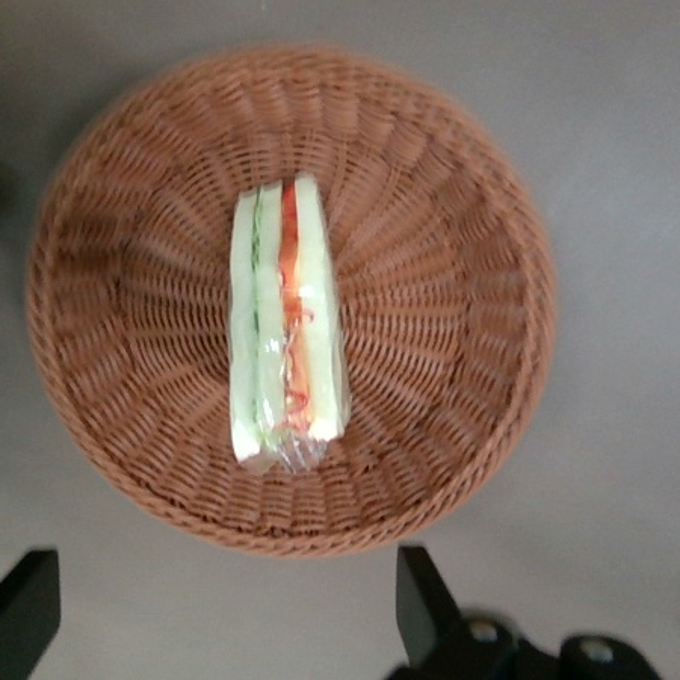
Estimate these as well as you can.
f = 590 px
The round reddish-brown wicker basket is roughly two hundred eighty-eight millimetres across.
